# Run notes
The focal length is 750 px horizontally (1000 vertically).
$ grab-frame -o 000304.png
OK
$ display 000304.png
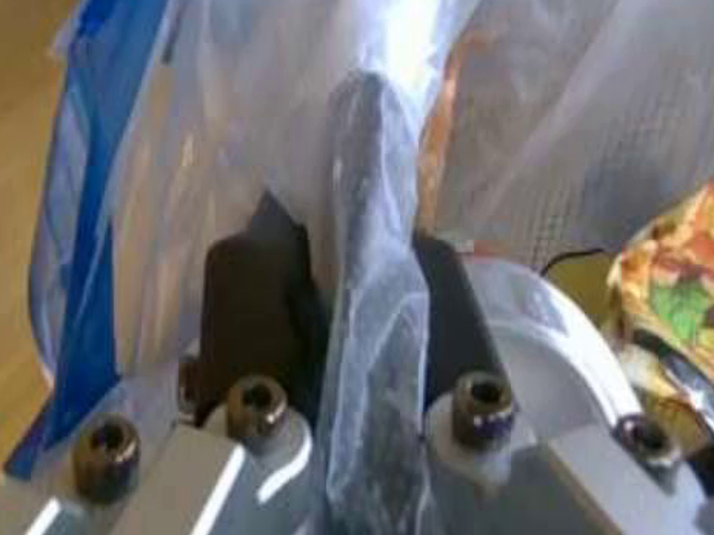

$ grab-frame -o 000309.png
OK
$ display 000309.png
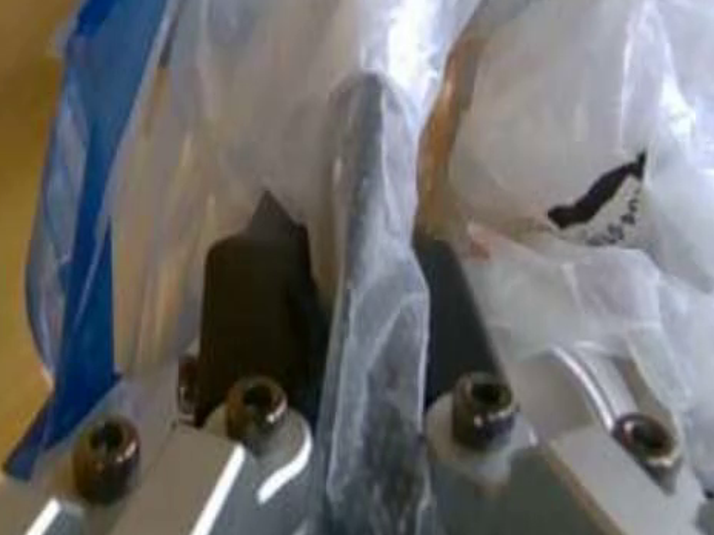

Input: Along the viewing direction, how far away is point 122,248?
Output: 166 mm
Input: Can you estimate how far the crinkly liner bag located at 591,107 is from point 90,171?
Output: 116 mm
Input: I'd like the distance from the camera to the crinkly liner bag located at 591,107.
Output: 178 mm
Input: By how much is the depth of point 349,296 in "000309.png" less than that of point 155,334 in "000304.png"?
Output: 48 mm
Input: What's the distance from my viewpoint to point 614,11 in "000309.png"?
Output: 179 mm
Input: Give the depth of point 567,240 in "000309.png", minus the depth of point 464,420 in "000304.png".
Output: 72 mm
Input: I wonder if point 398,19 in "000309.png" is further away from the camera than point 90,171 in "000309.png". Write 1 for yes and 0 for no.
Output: 0
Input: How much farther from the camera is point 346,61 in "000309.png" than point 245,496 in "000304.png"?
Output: 42 mm
